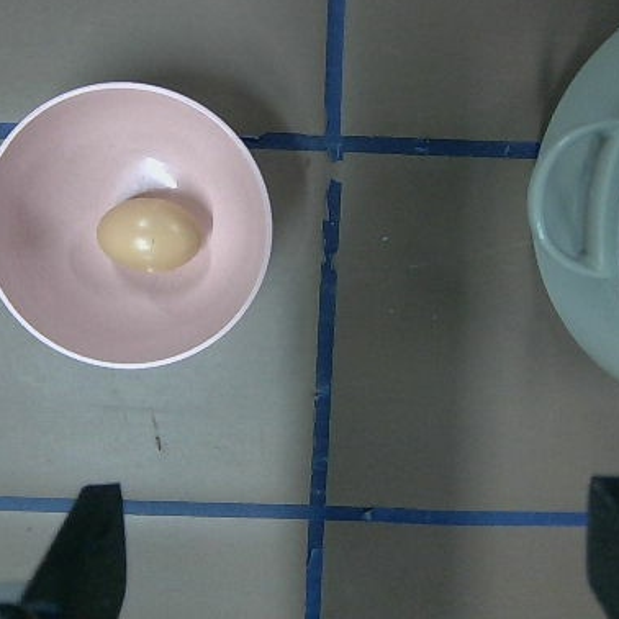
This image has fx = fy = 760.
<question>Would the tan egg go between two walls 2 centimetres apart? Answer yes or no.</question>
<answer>no</answer>
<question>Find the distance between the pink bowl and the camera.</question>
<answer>43.1 centimetres</answer>
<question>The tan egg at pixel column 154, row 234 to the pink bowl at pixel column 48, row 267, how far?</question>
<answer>6.7 centimetres</answer>
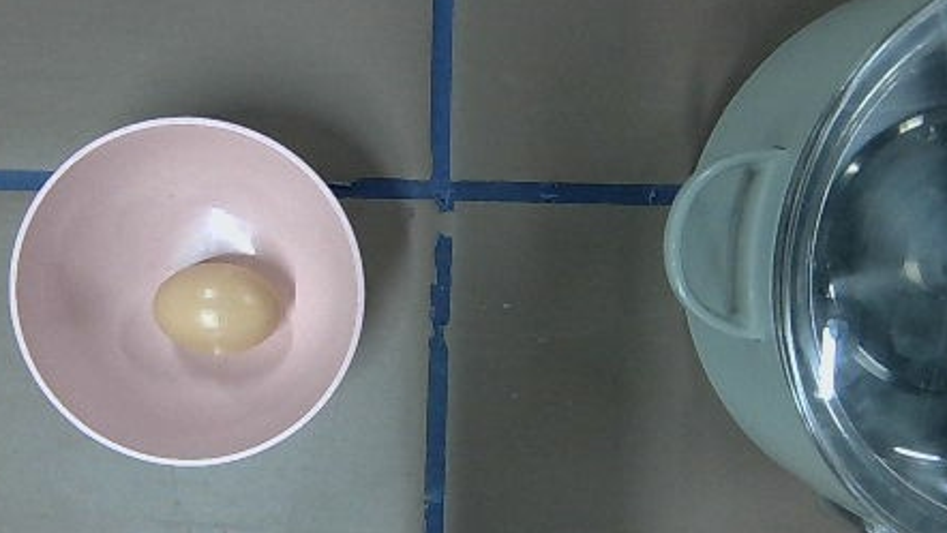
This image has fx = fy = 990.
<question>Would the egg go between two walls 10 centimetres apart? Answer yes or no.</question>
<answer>yes</answer>
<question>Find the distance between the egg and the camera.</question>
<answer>44.8 centimetres</answer>
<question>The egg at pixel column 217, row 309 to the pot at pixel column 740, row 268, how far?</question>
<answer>22.5 centimetres</answer>
